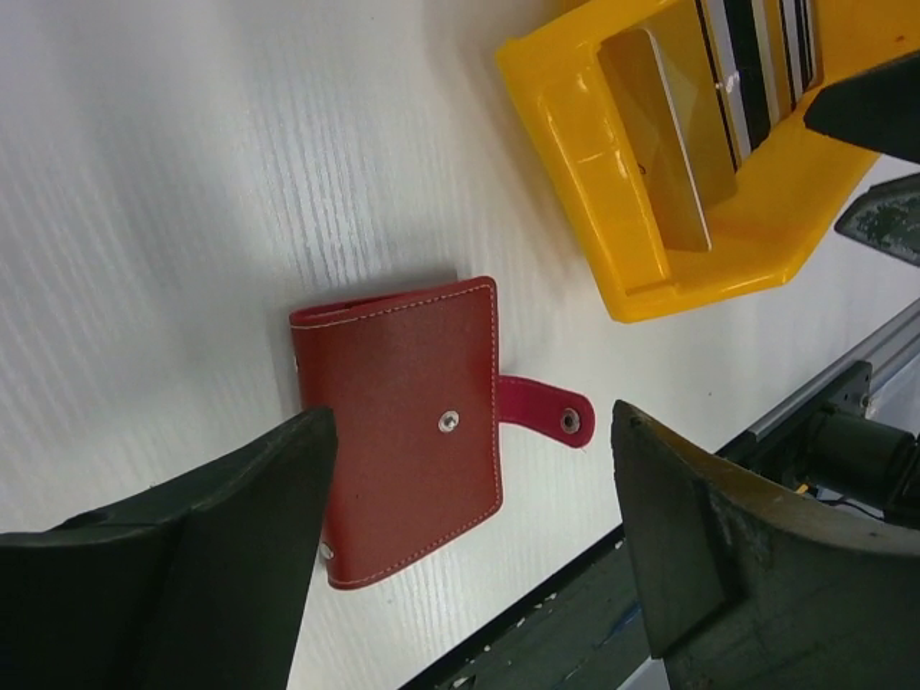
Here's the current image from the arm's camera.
The axial distance from the jaws to the dark red card holder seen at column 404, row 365 is 4 centimeters.
Relative to the end effector, the dark red card holder falls on the left.
Along the camera's viewing axis, the yellow bin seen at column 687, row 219 is 21 centimeters out.
